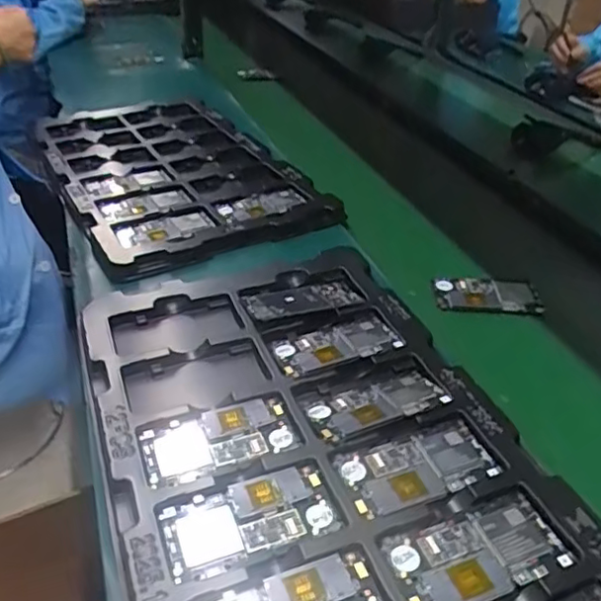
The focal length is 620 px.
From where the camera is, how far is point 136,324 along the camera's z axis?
66.3cm

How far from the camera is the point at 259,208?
0.848 m

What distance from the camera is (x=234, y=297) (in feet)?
2.257

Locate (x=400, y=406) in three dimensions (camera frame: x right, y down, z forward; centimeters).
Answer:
(9.0, 9.5, 55.4)

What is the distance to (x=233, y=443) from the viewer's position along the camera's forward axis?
0.520 meters

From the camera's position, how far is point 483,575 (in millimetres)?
425

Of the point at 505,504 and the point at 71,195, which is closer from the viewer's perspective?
the point at 505,504

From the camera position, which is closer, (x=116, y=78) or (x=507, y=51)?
(x=116, y=78)

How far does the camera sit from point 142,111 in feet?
3.893

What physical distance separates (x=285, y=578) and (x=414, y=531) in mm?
102

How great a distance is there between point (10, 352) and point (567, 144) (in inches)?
43.78

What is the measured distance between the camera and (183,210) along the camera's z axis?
0.846 meters

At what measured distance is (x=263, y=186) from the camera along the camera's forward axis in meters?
0.935

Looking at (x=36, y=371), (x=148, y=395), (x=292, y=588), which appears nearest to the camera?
(x=292, y=588)

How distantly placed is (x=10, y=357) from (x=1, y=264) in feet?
0.597

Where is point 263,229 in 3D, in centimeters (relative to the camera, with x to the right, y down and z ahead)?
(-4.9, -9.3, 81.4)

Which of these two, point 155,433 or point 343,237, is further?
point 343,237

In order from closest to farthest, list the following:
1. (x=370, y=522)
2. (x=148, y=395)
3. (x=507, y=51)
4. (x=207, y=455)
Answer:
(x=370, y=522), (x=207, y=455), (x=148, y=395), (x=507, y=51)

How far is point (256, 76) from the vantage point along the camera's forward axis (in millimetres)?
1521

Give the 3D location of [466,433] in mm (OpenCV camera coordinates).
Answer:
(143, 115, 533)

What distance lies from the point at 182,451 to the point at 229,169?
0.590m

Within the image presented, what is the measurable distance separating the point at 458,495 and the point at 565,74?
129.9cm

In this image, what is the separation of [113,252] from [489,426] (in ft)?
1.565
